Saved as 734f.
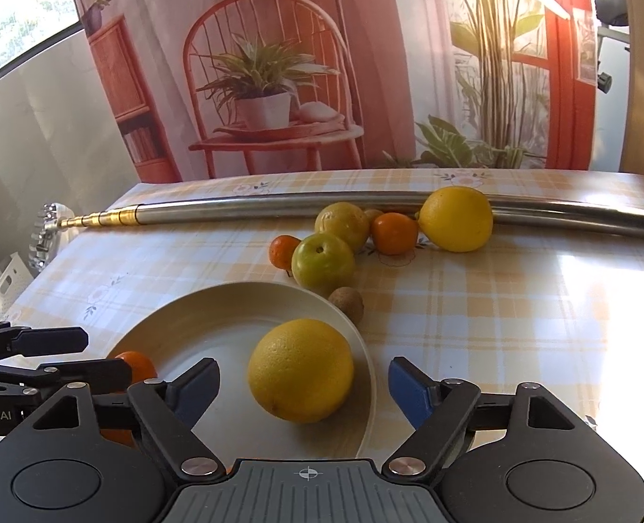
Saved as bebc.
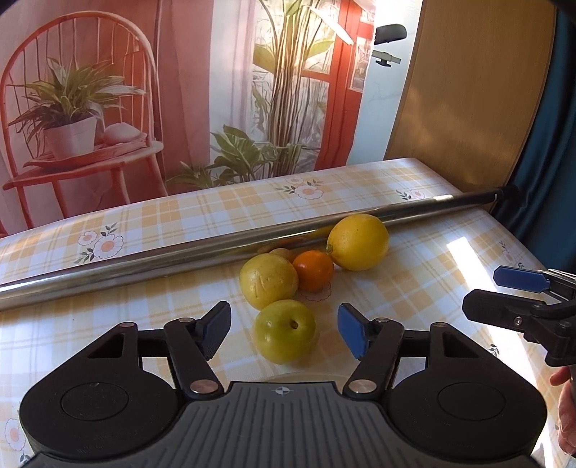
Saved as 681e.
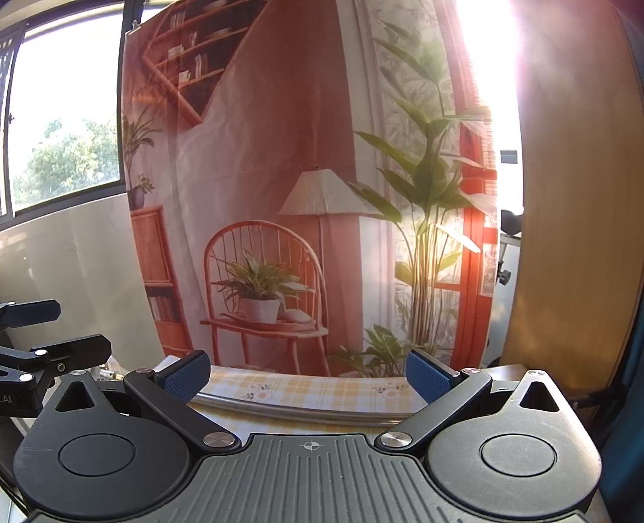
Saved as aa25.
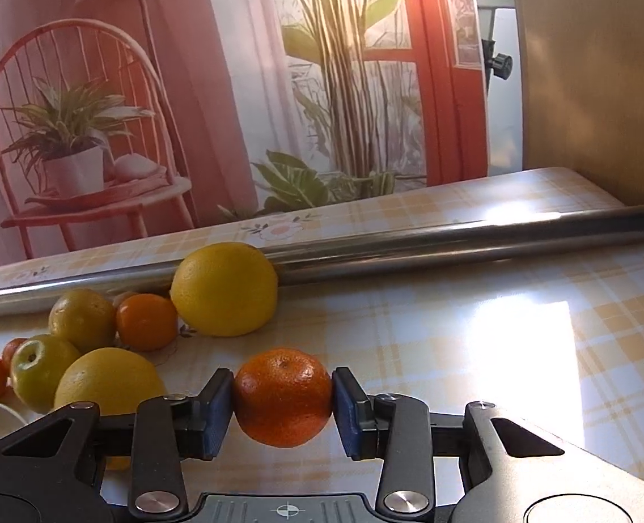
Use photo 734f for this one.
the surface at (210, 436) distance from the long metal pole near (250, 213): 25 cm
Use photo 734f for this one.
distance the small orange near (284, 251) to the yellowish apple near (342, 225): 5 cm
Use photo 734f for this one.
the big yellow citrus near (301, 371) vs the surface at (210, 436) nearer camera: the big yellow citrus near (301, 371)
